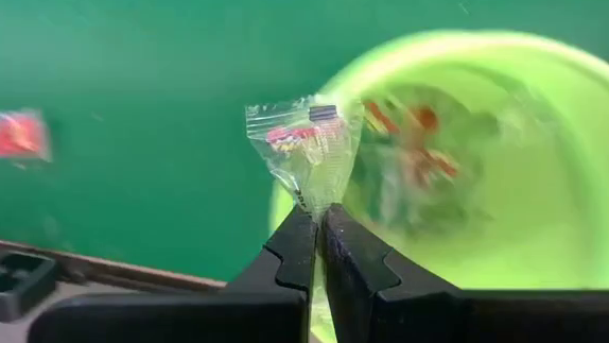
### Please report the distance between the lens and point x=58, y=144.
~25.3 cm

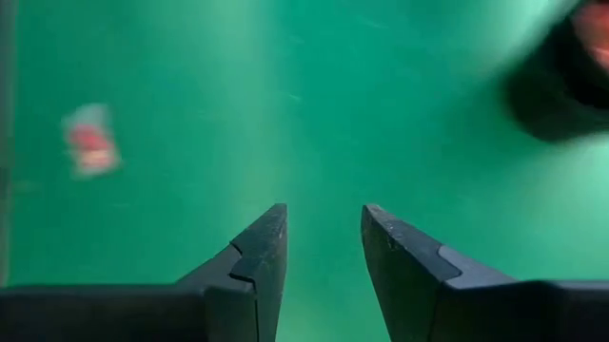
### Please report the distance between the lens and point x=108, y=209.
~29.7 cm

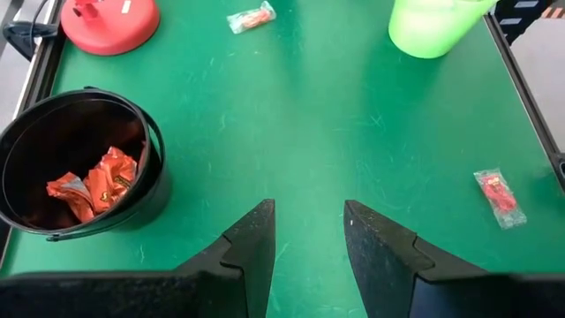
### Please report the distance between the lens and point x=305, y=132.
~40.8 cm

